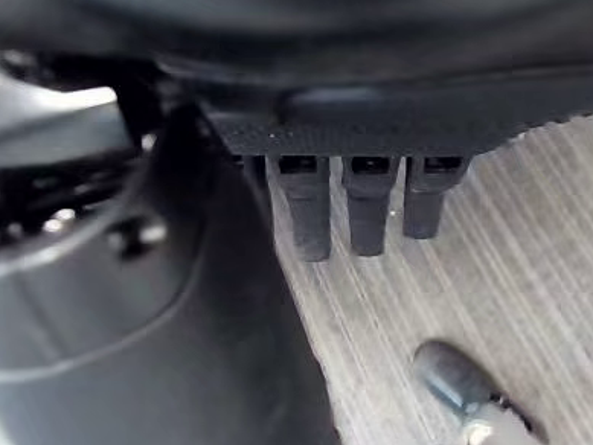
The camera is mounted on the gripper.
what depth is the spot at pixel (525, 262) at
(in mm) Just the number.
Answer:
626
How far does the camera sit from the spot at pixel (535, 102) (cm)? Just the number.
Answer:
6.6
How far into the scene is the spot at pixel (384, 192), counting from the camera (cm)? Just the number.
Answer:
14.8
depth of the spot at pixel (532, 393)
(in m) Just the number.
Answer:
0.604
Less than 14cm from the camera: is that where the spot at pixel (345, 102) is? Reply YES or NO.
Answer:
YES.
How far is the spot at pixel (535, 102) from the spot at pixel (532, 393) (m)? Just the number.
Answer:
0.658
